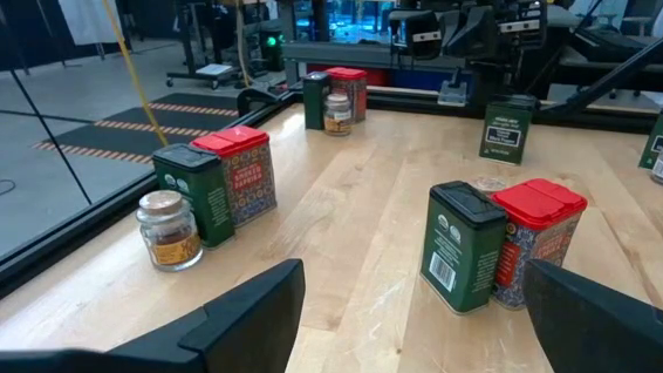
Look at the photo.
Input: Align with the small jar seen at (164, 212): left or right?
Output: left
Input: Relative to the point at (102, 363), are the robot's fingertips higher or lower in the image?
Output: higher
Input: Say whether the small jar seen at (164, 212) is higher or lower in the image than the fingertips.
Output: higher
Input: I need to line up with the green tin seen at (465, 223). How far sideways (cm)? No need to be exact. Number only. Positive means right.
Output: +5
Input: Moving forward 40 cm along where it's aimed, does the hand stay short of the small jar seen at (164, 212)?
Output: nope
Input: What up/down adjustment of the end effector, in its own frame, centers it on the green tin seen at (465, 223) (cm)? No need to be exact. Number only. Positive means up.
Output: -4
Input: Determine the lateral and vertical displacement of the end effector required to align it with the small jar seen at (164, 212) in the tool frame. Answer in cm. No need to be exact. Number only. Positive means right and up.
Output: -18, -4
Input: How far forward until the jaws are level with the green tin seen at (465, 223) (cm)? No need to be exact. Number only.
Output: 14
